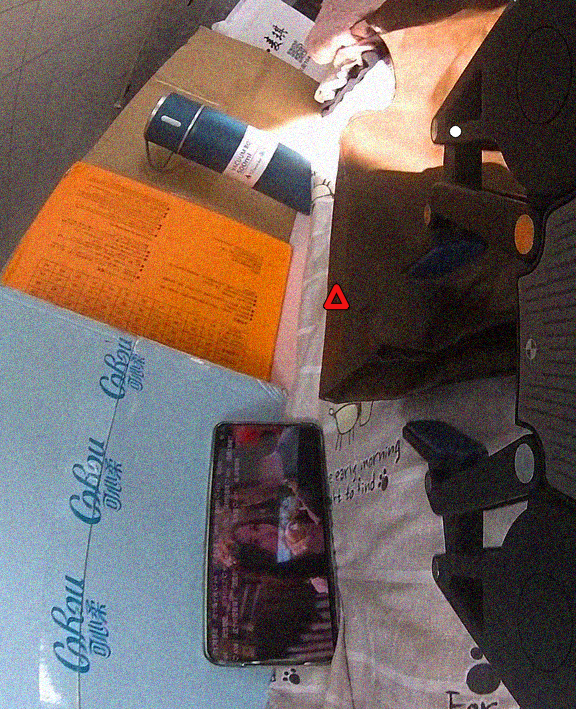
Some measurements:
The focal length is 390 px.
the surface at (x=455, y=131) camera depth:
7.8 centimetres
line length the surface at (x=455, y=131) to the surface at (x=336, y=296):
10.8 centimetres
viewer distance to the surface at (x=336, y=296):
18.0 centimetres
